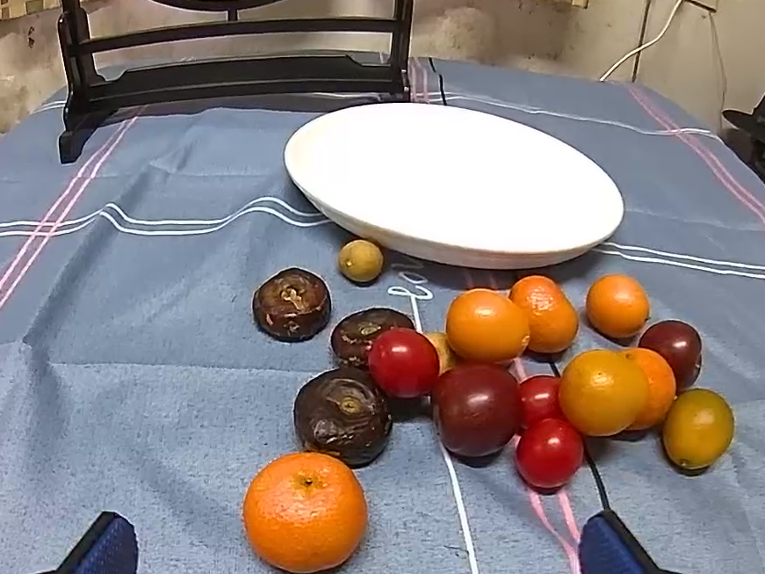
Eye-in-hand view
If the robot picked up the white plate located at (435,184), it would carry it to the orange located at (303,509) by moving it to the left in the frame.
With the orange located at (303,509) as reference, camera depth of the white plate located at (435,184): farther.
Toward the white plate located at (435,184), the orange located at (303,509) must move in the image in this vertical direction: up.
